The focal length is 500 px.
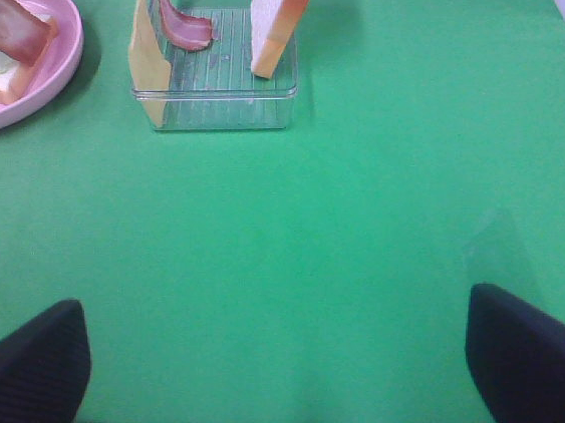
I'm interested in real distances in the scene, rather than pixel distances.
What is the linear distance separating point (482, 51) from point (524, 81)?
51 millimetres

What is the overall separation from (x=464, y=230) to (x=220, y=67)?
10.42 inches

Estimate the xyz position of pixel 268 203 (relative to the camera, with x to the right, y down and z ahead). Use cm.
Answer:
(-1.1, -0.6, 39.3)

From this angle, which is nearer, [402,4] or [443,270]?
[443,270]

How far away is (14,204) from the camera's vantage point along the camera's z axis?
39.2 centimetres

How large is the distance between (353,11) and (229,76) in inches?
6.23

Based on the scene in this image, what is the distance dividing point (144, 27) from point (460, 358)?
1.124 ft

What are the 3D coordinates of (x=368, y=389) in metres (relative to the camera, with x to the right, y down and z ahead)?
(0.054, 0.111, 0.320)

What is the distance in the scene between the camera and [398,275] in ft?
1.184

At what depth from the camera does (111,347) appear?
0.333m

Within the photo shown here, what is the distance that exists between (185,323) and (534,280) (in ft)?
0.798

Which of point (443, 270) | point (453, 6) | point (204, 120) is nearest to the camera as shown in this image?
point (443, 270)

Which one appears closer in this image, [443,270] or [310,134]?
[443,270]

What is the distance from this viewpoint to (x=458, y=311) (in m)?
0.346

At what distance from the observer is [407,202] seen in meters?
0.394

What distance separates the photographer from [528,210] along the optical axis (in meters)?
0.389

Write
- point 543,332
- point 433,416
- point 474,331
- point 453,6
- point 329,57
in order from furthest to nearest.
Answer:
1. point 453,6
2. point 329,57
3. point 433,416
4. point 474,331
5. point 543,332

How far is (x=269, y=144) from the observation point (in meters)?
0.426

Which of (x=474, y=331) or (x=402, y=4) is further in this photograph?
(x=402, y=4)

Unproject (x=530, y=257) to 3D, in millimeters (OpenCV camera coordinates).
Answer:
(177, 32, 368)

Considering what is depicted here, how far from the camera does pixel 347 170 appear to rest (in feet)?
1.348

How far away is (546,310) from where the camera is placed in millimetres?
347

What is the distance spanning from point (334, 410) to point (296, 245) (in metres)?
0.116
